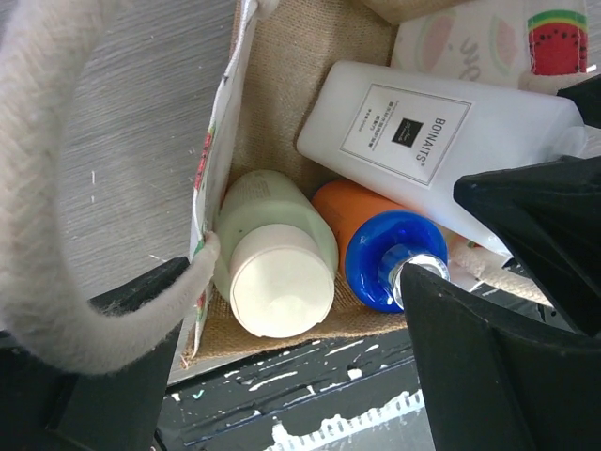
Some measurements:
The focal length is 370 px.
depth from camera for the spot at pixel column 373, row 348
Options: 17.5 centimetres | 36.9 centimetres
36.9 centimetres
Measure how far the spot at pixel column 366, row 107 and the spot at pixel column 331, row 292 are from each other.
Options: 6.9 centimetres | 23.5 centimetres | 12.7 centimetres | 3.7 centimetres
12.7 centimetres
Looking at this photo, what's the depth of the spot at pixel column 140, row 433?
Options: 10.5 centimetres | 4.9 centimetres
10.5 centimetres
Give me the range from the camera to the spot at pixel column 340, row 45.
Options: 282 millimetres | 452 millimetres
282 millimetres
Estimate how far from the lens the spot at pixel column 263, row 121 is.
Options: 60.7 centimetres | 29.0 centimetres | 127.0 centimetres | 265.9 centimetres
29.0 centimetres
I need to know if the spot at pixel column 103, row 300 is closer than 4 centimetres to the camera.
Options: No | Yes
No
